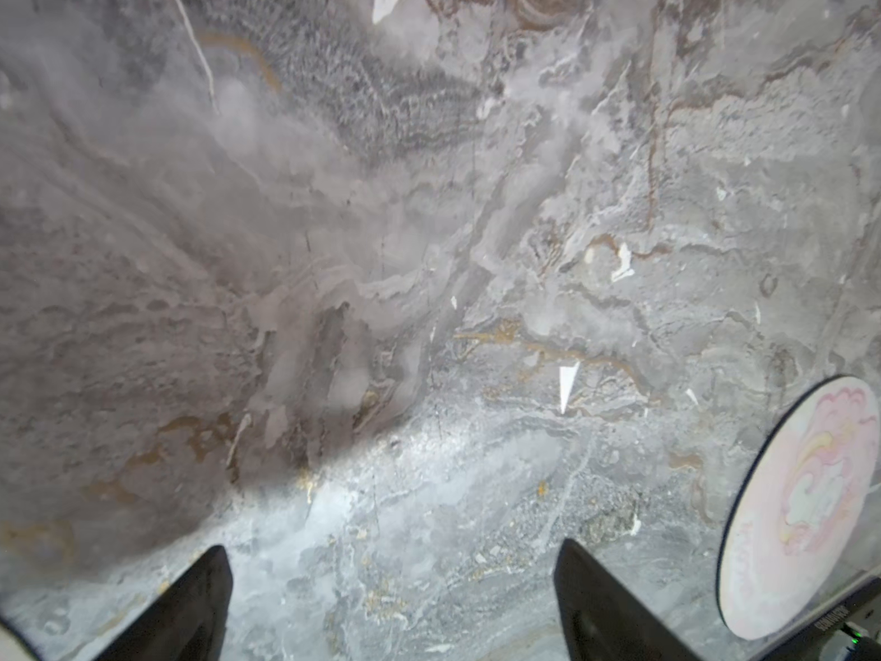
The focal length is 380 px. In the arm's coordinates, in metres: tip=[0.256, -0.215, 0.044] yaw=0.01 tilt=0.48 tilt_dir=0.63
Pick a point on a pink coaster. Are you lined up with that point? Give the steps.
Pink coaster: at (808, 482)
Where the gripper would land: (360, 490)
Error right in the picture ≈ 0.295 m
Error up in the picture ≈ -0.063 m (as if seen from straight overhead; perspective puts the point's pixel above the landing spot)
Picture right, in the arm's axes = (cos(yaw), sin(yaw)) = (cos(0.01), sin(0.01)) = (1.000, 0.010)
Picture up, in the arm's axes = (-sin(yaw), cos(yaw)) = (-0.010, 1.000)
Move = error right × picture right + error up × picture up = 0.295 × (1.000, 0.010) + (-0.063) × (-0.010, 1.000) = (0.296, -0.060) m
New position = tip + move = (0.256, -0.215) + (0.296, -0.060) = (0.552, -0.275) m
Length of the move = √(0.296² + (-0.060)²) = 0.302 m
Lined up (within 0.02 m)? 0.302 ≥ 0.02, so no
